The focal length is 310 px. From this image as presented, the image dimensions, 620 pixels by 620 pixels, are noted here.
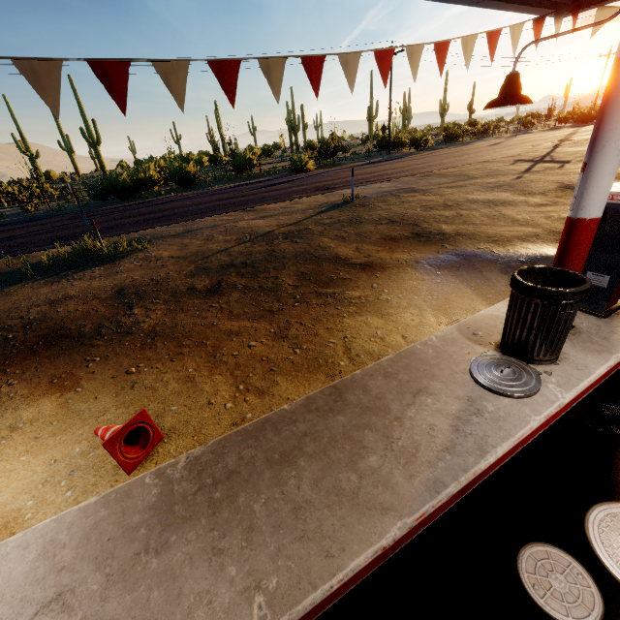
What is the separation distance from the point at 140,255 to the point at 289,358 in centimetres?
614

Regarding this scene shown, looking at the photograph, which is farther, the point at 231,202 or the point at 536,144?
the point at 536,144

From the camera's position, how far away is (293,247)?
763 cm

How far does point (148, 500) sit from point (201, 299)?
382cm

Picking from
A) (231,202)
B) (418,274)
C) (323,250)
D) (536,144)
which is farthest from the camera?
(536,144)

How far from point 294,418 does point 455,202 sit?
9631mm

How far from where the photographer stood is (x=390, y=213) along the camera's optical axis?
962 centimetres

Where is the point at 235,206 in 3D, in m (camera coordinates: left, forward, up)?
(2.98, 12.47, 4.15)

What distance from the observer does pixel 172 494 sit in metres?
2.43

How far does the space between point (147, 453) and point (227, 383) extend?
3.54ft

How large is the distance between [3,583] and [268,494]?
1743mm

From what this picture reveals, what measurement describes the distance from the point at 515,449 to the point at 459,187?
470 inches

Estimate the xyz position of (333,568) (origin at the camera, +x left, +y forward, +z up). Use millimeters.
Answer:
(-147, 1918, -1597)

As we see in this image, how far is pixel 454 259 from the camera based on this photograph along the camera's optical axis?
21.6ft

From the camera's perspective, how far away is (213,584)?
1899 millimetres

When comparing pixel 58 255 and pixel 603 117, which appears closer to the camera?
pixel 603 117

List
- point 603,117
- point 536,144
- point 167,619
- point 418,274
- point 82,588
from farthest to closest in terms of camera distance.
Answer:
1. point 536,144
2. point 418,274
3. point 603,117
4. point 82,588
5. point 167,619

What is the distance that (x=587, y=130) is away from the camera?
29.5 meters

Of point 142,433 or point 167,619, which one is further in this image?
point 142,433

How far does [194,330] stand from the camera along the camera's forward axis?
15.9 feet

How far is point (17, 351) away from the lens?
469 centimetres

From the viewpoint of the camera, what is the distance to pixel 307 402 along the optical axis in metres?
3.15

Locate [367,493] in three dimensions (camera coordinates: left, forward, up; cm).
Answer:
(-43, 230, -136)
